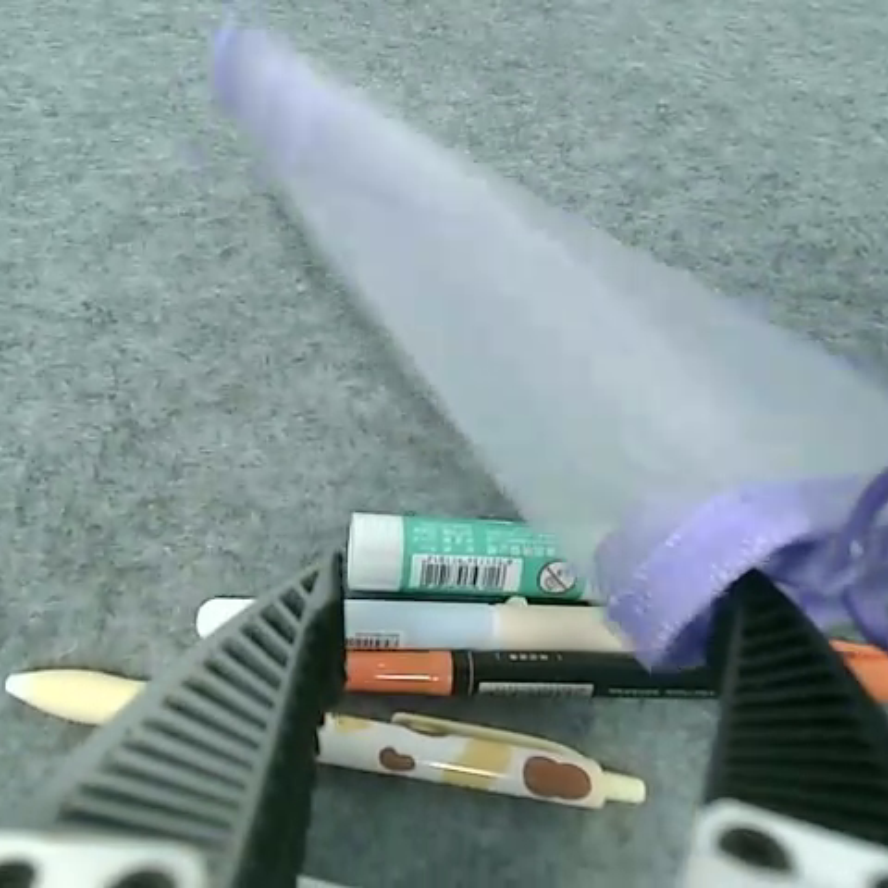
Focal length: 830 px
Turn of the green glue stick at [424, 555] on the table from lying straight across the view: 2 degrees
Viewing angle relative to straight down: 38 degrees
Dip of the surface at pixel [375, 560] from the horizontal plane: 44 degrees
